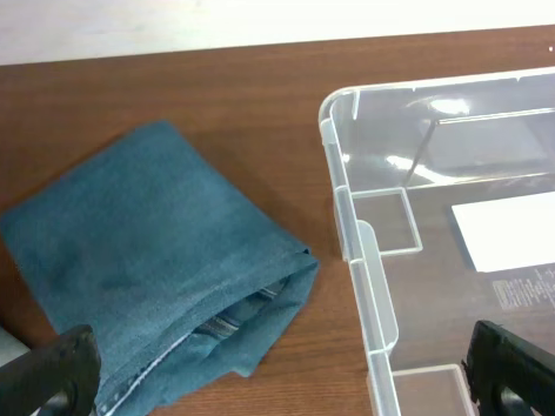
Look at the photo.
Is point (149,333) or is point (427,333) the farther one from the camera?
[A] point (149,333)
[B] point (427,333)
[B] point (427,333)
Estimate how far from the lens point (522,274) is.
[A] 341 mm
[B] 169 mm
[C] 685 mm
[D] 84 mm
[A] 341 mm
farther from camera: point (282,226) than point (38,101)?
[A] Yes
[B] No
[B] No
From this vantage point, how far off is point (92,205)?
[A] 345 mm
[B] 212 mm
[A] 345 mm
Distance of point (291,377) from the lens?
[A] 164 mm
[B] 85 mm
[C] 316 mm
[C] 316 mm
